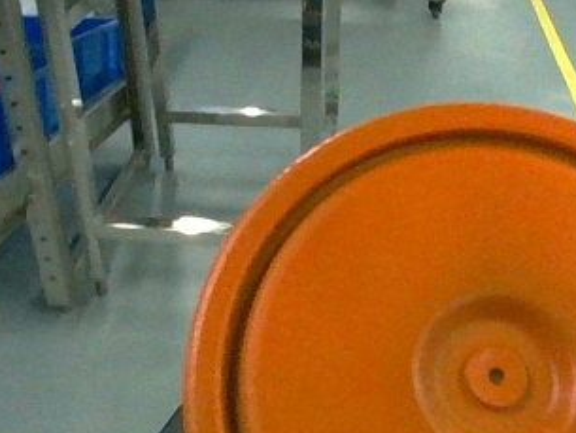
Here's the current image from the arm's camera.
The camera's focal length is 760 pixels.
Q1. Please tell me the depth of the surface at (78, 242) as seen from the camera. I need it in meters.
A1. It's about 1.739 m away.

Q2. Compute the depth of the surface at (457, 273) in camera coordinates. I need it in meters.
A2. About 0.067 m from the camera.

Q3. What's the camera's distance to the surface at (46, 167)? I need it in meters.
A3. That's 1.473 m.

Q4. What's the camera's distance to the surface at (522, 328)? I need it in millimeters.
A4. The surface at (522, 328) sits about 67 mm away.

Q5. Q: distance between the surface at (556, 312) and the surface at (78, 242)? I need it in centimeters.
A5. Roughly 174.5 cm in a straight line.

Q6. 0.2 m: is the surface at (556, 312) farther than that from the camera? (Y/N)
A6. N

